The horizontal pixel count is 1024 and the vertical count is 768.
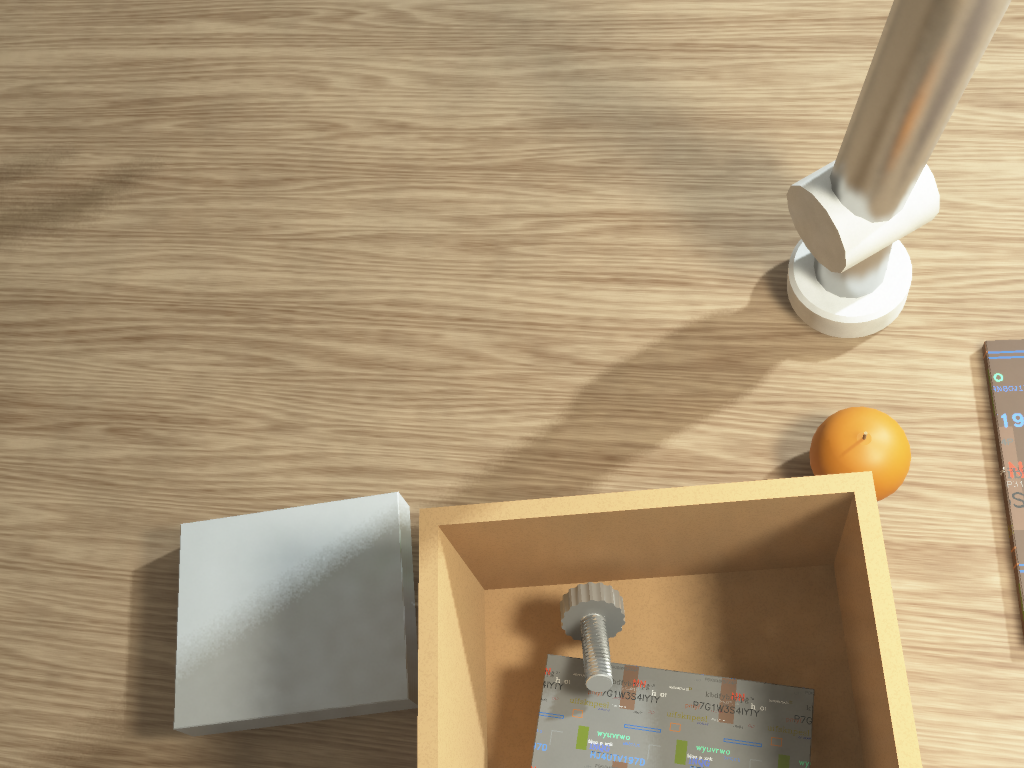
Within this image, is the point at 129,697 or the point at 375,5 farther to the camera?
the point at 375,5

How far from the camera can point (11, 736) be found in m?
0.953

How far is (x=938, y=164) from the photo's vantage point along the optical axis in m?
1.033

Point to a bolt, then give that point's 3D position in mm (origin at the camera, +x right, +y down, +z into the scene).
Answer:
(593,626), at (60, 177, 850)

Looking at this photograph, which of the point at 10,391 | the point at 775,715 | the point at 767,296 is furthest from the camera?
the point at 10,391

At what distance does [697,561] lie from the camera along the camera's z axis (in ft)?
2.885

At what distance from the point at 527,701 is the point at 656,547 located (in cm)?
16.3

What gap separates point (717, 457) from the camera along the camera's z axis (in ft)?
3.124

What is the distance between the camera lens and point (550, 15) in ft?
3.873

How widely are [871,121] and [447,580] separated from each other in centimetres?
41.0

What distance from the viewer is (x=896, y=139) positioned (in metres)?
0.733

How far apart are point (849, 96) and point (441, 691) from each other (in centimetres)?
67.3

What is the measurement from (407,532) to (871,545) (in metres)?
0.385

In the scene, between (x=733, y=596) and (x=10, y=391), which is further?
(x=10, y=391)

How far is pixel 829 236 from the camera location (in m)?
0.860

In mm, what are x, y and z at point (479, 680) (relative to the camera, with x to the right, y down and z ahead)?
(-25, 224, 878)

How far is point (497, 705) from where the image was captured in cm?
89.5

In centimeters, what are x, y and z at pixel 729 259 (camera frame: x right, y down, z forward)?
(19.2, -11.0, 102.8)
